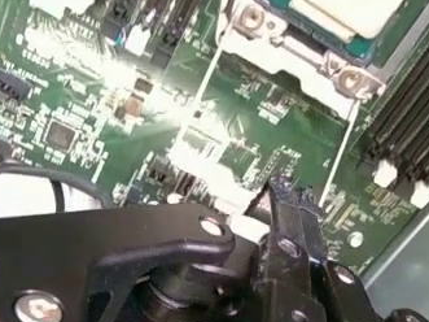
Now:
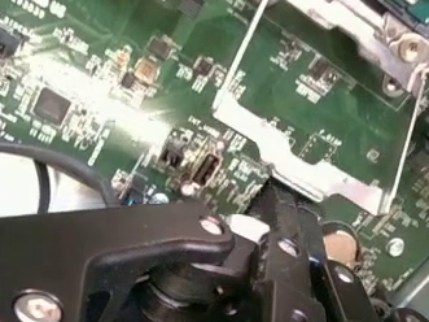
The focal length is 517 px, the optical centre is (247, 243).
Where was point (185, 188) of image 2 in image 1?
[170, 198]
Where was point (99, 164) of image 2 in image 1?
[101, 180]
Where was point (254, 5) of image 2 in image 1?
[217, 49]
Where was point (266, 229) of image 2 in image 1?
moved
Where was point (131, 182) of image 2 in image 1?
[128, 193]
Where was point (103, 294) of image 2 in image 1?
on the gripper
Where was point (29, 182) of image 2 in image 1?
[47, 197]
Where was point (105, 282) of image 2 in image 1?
on the gripper
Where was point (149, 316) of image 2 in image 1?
on the gripper
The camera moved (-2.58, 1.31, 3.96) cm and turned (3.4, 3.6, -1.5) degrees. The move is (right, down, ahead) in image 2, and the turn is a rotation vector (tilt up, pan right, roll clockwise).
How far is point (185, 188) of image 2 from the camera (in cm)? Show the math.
In image 1: (170, 198)
Lens distortion: small
With the camera's turn undone = (170, 198) rotated by (-3.4, -3.6, 1.5) degrees = (138, 226)
Disparity in x = 138 - 185 = -47 px
Pixels from centre = 138 - 247 = -109 px
Depth = (focal length · move right - pixels from centre · move ahead) / disparity = (517 · (-2.58) - (-109) · 3.96) / (-47) = (-1333.86 - (-431.64)) / (-47) = -902.22 / (-47) = 19.2 cm
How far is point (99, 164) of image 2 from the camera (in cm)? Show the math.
In image 1: (101, 180)
Lens distortion: small
With the camera's turn undone = (101, 180) rotated by (-3.4, -3.6, 1.5) degrees = (68, 206)
Disparity in y = 206 - 164 = 42 px
Pixels from centre = 206 - 243 = -37 px
Depth = (focal length · move down - pixels from centre · move ahead) / disparity = (517 · 1.31 - (-37) · 3.96) / 42 = (677.27 - (-146.52)) / 42 = 823.79 / 42 = 19.6 cm
